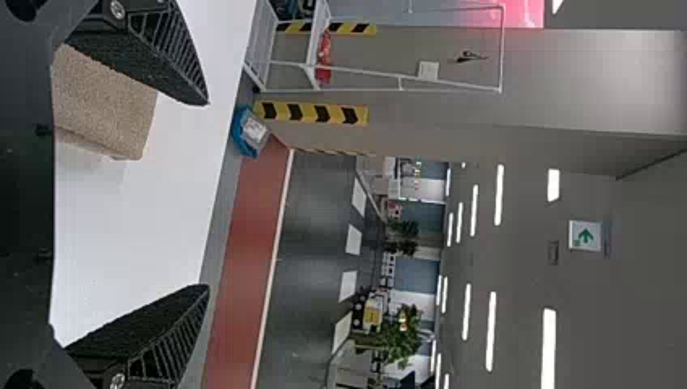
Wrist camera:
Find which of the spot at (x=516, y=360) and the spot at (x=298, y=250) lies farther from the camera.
I'd go with the spot at (x=516, y=360).
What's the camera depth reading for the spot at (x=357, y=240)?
Estimated at 8.19 m.
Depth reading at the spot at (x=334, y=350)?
6.77 m from the camera.
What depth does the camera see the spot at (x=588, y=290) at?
Roughly 2.99 m from the viewpoint.
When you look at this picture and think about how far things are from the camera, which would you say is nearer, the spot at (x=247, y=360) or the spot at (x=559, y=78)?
Looks like the spot at (x=559, y=78).
